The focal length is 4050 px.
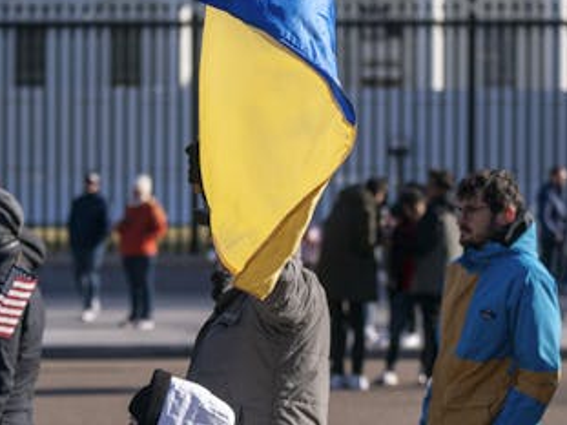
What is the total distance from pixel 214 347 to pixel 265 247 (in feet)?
5.91

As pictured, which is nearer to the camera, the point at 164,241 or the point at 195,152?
the point at 195,152

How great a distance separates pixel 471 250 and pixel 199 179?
2251mm

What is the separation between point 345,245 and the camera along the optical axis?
30606 mm

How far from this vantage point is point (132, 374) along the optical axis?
3261 centimetres

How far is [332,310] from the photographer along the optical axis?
29.9 m

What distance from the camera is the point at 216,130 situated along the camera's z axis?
10597 millimetres

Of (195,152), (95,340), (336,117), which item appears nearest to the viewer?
(336,117)

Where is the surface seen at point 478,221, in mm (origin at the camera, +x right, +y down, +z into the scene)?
(669, 31, 13891)

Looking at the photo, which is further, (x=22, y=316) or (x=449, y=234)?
(x=449, y=234)

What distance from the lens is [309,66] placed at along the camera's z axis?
34.5ft

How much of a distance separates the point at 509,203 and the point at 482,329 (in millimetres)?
555

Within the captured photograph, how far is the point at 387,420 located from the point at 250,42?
1570 centimetres

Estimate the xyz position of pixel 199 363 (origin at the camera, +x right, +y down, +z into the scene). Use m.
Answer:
(-0.25, 0.45, 12.05)

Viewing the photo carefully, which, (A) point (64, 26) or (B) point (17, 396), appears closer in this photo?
(B) point (17, 396)

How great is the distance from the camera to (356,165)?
78739mm

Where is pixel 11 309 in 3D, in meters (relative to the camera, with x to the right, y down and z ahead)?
(-0.87, 0.31, 12.99)

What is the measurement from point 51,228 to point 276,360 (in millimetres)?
58564

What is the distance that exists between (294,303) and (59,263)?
36025mm

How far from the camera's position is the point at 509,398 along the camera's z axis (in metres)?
13.3

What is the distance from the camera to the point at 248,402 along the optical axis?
12.0 m

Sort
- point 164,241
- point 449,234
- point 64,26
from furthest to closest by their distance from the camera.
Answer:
point 164,241, point 64,26, point 449,234

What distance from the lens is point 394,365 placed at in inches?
1230
